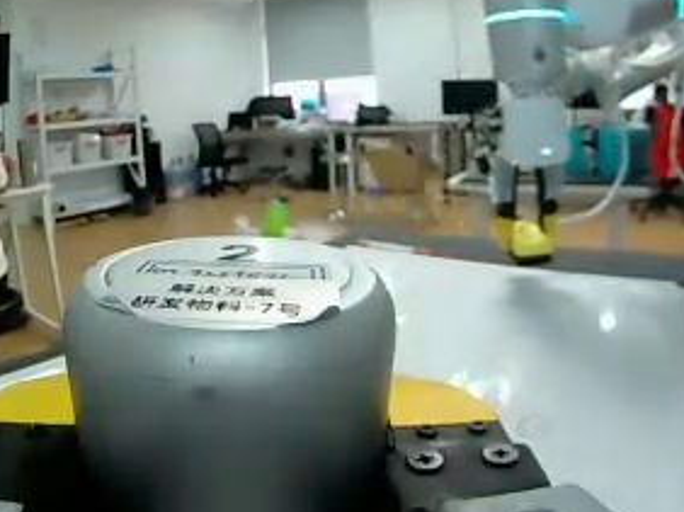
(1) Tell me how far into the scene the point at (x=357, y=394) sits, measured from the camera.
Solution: I'd estimate 0.07 m.
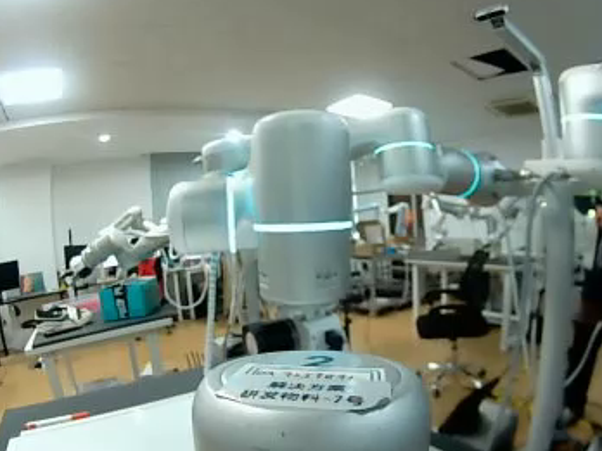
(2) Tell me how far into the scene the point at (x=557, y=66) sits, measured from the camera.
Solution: I'd estimate 2.62 m.
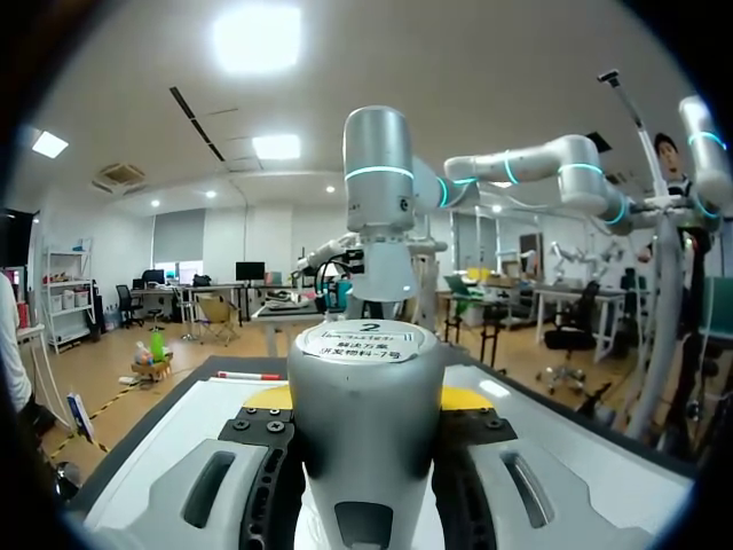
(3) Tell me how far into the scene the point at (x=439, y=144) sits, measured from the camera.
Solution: I'd estimate 2.74 m.
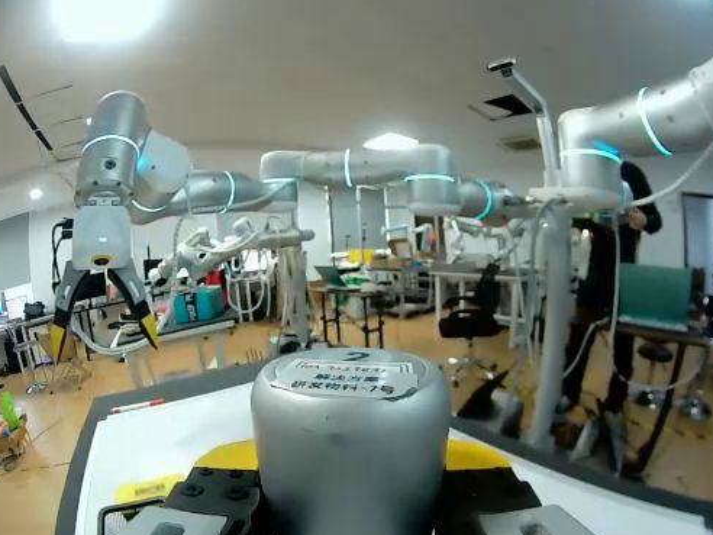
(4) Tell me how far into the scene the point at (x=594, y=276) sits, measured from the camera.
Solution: I'd estimate 0.81 m.
